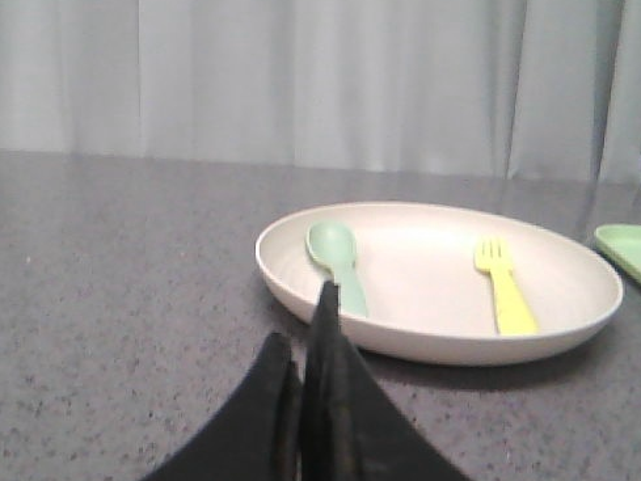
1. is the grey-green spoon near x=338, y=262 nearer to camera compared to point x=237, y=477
no
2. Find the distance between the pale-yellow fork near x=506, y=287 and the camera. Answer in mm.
412 mm
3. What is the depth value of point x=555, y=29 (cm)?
70.7 cm
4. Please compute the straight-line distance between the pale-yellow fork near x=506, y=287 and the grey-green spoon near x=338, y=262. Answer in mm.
109 mm
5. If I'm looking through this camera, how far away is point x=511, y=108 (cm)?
74.4 cm
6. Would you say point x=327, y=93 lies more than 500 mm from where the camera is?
yes
